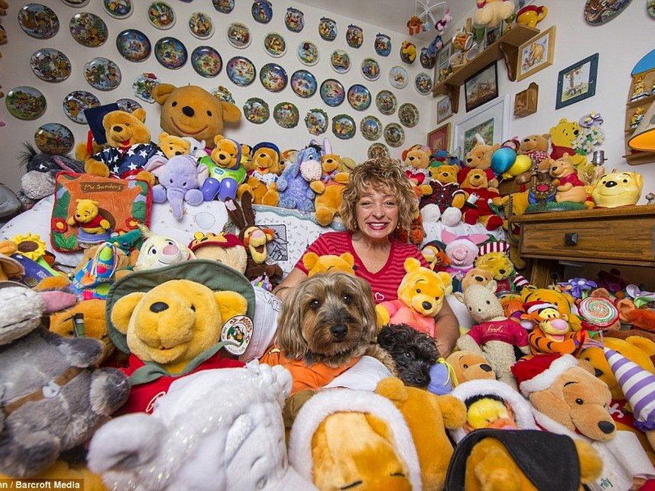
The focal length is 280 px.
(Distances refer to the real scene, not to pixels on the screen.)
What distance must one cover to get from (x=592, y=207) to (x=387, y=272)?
1165mm

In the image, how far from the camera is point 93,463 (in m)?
0.31

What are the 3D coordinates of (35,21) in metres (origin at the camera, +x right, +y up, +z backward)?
(-2.00, 1.53, -1.83)

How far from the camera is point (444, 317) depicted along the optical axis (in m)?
1.22

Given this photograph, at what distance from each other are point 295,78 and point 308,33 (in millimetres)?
448

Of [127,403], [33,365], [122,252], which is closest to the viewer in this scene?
[33,365]

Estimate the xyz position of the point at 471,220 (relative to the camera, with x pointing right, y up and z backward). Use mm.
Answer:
(1081, 190, -2115)

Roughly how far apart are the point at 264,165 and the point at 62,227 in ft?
3.86

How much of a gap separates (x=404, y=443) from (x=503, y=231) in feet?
6.75

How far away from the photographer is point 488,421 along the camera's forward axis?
684mm

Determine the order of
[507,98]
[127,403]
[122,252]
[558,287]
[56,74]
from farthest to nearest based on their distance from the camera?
[507,98] > [56,74] > [558,287] > [122,252] > [127,403]

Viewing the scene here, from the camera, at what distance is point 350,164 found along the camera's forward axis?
2.28 m

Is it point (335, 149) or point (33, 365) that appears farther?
point (335, 149)

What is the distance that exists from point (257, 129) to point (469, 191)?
1870 millimetres

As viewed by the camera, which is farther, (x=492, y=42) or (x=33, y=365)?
(x=492, y=42)

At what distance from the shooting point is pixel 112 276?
42.1 inches

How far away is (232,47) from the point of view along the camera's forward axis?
93.1 inches

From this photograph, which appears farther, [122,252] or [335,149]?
[335,149]

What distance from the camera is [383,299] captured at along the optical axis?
132cm

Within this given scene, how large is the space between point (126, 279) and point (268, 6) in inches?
110

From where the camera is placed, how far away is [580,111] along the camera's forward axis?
1.87 m

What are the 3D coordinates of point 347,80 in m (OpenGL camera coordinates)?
(0.20, 1.66, -2.78)

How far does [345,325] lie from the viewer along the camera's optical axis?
818 millimetres
